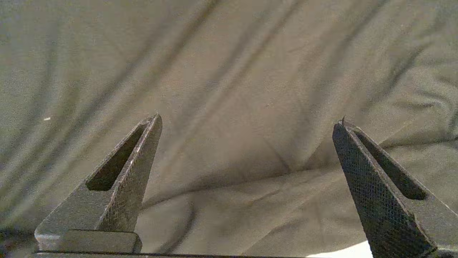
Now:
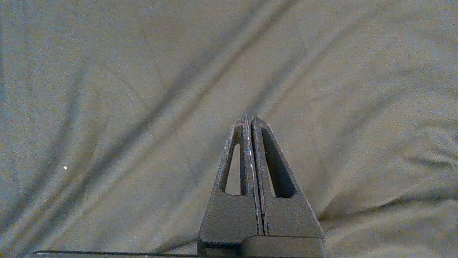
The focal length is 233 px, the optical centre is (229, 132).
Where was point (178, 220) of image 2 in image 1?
[163, 173]
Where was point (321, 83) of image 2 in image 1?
[298, 34]
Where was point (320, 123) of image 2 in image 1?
[299, 74]
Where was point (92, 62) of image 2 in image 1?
[67, 14]
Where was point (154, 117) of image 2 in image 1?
[132, 69]
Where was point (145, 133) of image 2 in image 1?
[124, 85]
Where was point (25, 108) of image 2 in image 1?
[1, 61]
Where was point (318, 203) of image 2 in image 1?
[302, 154]
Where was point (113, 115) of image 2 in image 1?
[92, 68]
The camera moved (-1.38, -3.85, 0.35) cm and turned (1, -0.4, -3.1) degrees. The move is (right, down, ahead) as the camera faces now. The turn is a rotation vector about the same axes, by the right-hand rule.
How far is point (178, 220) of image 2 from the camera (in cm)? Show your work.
In image 1: (163, 173)
Lens distortion: small
Corrected for the turn = (163, 173) rotated by (-1, 0.4, 3.1) degrees = (162, 174)
Disparity in y = 174 - 220 = -46 px
Pixels from centre = 174 - 132 = 42 px
Depth = (focal length * move down - pixels from centre * move ahead) / disparity = (233 * (-3.85) - 42 * 0.35) / (-46) = (-897.05 - 14.7) / (-46) = -911.75 / (-46) = 19.8 cm
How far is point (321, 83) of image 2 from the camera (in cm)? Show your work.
In image 1: (298, 34)
Lens distortion: small
Corrected for the turn = (298, 34) rotated by (-1, 0.4, 3.1) degrees = (304, 42)
Disparity in y = 42 - 83 = -41 px
Pixels from centre = 42 - 132 = -90 px
Depth = (focal length * move down - pixels from centre * move ahead) / disparity = (233 * (-3.85) - (-90) * 0.35) / (-41) = (-897.05 - (-31.5)) / (-41) = -865.55 / (-41) = 21.1 cm
